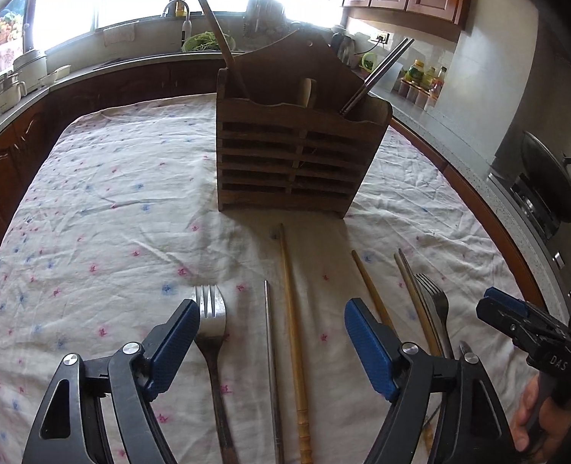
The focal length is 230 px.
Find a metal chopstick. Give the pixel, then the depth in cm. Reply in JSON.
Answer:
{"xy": [270, 363], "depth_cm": 14.5}

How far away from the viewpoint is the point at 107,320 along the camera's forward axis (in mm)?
132

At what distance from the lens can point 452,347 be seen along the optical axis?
0.174 m

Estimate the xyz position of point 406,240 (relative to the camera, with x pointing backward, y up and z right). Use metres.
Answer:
(-0.263, -0.009, 0.149)

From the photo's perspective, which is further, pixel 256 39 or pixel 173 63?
pixel 256 39

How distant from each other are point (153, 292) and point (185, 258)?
0.135 ft

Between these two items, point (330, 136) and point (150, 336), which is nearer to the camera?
point (150, 336)

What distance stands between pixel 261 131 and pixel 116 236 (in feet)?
0.544

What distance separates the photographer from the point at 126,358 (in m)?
0.058

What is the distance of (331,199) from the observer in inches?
9.58

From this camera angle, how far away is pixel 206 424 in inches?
4.18

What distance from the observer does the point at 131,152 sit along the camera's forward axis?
0.910ft

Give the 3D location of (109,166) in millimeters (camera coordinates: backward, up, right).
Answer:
(-249, 95, -241)

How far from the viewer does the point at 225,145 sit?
0.600 ft

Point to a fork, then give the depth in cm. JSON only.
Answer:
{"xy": [211, 321], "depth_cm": 14.8}

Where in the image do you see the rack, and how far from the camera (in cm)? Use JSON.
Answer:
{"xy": [301, 158], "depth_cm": 20.1}

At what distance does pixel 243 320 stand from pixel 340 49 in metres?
1.430

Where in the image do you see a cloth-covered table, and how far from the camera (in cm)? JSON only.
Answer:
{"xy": [91, 188], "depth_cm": 21.6}

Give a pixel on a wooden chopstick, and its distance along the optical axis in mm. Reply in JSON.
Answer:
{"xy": [293, 333], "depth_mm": 161}

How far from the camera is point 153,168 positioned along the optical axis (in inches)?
10.20

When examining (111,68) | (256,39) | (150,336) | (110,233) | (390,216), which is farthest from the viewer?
(256,39)

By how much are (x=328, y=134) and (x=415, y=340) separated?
0.200m
